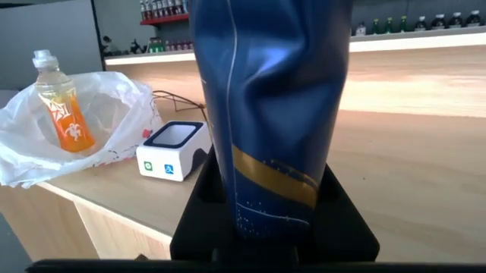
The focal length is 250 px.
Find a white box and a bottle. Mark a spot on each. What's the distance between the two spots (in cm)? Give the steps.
White box: pixel (172, 152), depth ≈ 40.6 cm
Bottle: pixel (55, 84), depth ≈ 49.7 cm
Gap across the image ≈ 29.7 cm
Depth gap = 49.7 − 40.6 = 9.1 cm
Total distance = √(gap across the image² + depth gap²) = √(29.7² + 9.1²) = 31.1 cm
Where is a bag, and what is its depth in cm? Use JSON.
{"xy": [115, 99], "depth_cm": 62.5}
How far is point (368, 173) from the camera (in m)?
0.370
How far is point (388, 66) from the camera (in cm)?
49.1
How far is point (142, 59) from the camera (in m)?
0.694
